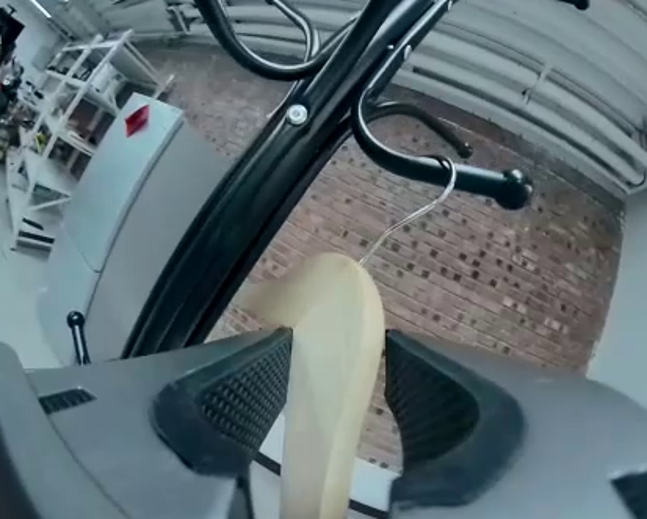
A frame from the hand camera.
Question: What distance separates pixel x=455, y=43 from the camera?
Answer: It's roughly 78.0 centimeters from the lens.

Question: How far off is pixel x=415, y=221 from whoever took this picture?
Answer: Somewhere near 120.6 centimeters.

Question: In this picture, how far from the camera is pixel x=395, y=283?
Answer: I'd estimate 121.6 centimeters.

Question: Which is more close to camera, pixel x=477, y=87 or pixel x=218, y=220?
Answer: I'd say pixel x=218, y=220.

